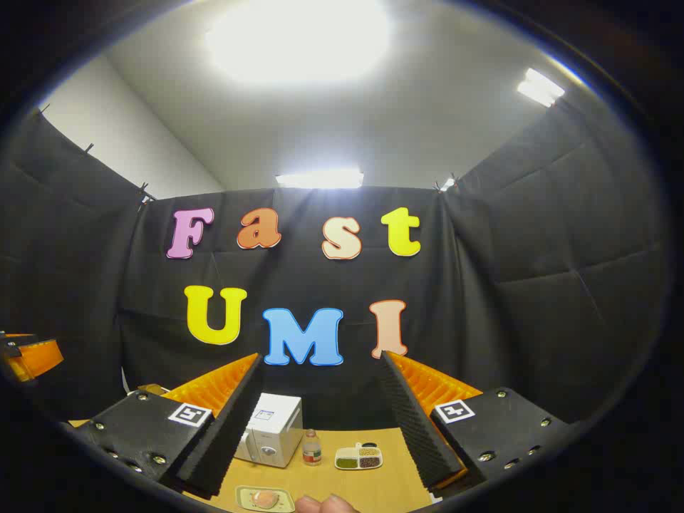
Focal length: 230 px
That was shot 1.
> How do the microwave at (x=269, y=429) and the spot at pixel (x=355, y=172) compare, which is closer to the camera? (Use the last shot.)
Depth-wise, of the microwave at (x=269, y=429) and the spot at pixel (x=355, y=172), the nearer is the microwave at (x=269, y=429).
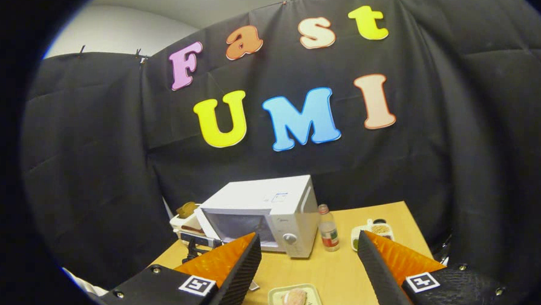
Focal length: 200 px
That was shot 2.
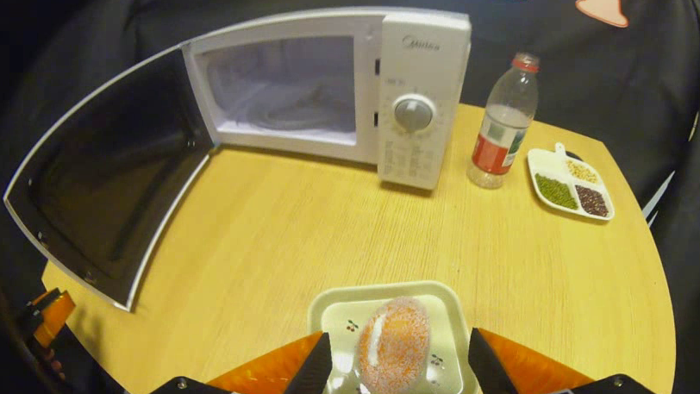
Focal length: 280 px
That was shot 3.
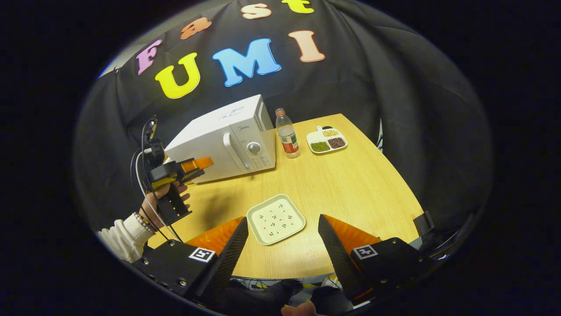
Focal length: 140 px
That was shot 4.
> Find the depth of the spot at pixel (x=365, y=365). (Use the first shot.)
The spot at pixel (x=365, y=365) lies at roughly 0.815 m from the camera.
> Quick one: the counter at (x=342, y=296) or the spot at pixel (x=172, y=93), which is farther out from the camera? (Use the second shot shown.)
Of the pair the spot at pixel (x=172, y=93) and the counter at (x=342, y=296), the one farther out is the spot at pixel (x=172, y=93).
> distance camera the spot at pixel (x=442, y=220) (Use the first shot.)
Relative to the camera, the spot at pixel (x=442, y=220) sits at a depth of 1.100 m.
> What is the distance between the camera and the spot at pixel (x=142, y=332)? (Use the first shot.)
The spot at pixel (x=142, y=332) sits 0.762 m from the camera.
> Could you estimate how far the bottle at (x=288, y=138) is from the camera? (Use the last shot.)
The bottle at (x=288, y=138) sits 0.488 m from the camera.
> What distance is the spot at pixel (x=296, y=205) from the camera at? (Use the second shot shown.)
The range from the camera to the spot at pixel (x=296, y=205) is 0.542 m.
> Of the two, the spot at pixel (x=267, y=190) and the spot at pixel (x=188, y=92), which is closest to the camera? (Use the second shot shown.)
The spot at pixel (x=267, y=190) and the spot at pixel (x=188, y=92) differ in depth, and the closer of them is the spot at pixel (x=267, y=190).
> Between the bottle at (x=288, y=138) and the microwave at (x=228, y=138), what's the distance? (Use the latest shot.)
The actual distance between the bottle at (x=288, y=138) and the microwave at (x=228, y=138) is close to 0.206 m.
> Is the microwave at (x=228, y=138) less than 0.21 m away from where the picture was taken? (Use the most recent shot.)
No
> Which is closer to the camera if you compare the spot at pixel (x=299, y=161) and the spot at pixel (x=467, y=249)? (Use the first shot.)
Depth-wise, of the spot at pixel (x=299, y=161) and the spot at pixel (x=467, y=249), the nearer is the spot at pixel (x=467, y=249).
